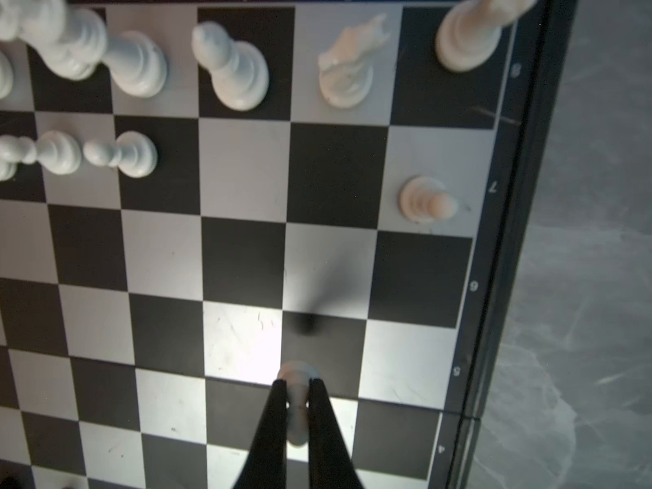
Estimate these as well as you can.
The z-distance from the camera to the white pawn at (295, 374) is 9.5 cm.
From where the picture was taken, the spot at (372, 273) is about 11.3 cm away.
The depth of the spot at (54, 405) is 13.3 cm.
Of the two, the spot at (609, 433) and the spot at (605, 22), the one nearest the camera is the spot at (605, 22).
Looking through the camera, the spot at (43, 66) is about 9.5 cm away.
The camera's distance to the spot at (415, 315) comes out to 11.6 cm.
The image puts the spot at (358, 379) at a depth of 12.4 cm.
